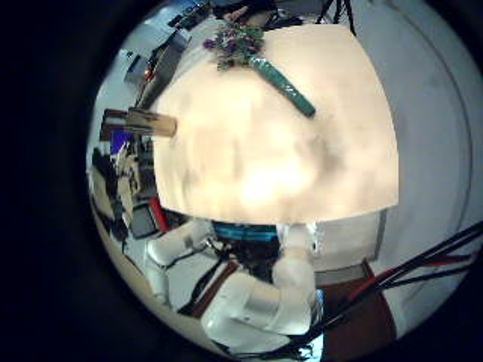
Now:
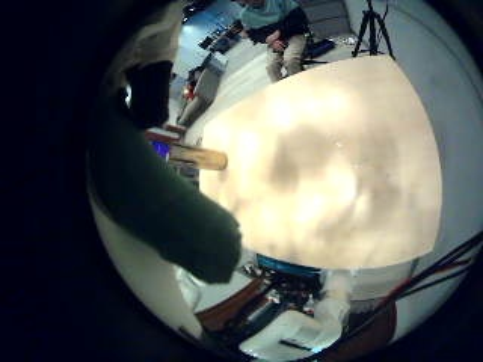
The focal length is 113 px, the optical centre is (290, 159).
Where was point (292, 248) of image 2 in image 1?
[241, 205]
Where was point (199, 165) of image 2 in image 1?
[151, 130]
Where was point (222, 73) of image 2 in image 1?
[184, 49]
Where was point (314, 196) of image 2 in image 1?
[258, 143]
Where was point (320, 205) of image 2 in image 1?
[264, 151]
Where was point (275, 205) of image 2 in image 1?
[221, 160]
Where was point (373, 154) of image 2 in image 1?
[316, 99]
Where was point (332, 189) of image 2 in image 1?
[275, 133]
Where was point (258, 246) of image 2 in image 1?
[211, 211]
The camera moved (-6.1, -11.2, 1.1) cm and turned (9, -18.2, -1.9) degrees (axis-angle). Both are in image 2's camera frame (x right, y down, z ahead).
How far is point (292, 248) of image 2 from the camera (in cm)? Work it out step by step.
Match in image 1: (241, 205)
Lens distortion: too large to triangulate
Depth ≈ 33.4 cm
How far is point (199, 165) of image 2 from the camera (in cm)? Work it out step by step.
Match in image 1: (151, 130)
Lens distortion: too large to triangulate
Depth ≈ 41.8 cm
